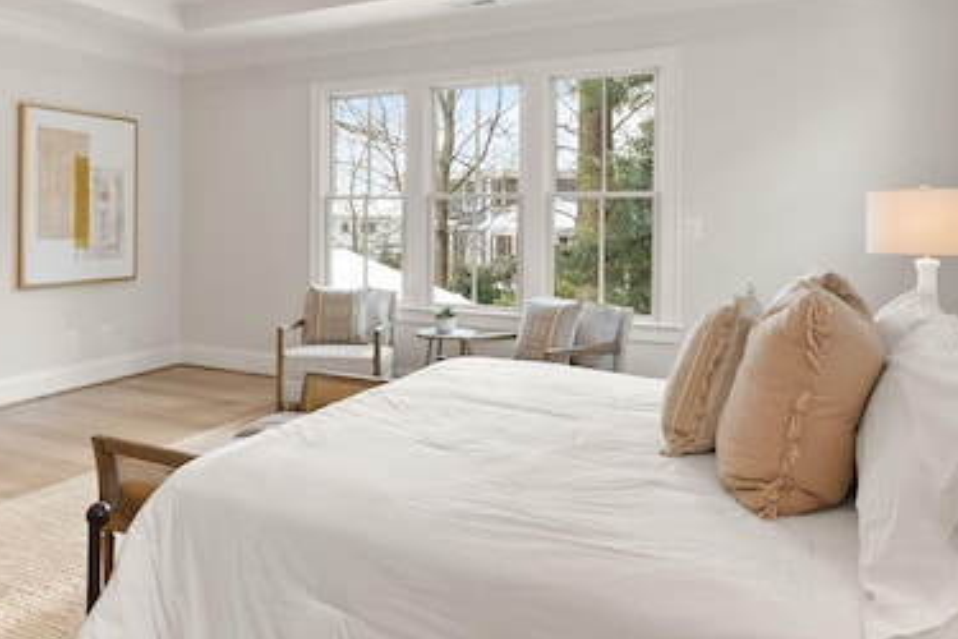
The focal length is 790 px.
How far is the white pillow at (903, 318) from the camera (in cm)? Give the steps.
Opposite edges: (883, 344), (938, 302)
Actual size: about 17.4 cm
Apparent size = sqrt((938 - 883)^2 + (344 - 302)^2) = 69 px
Depth = focal length * actual size / apparent size = 790 * 17.4 / 69 = 199.2 cm
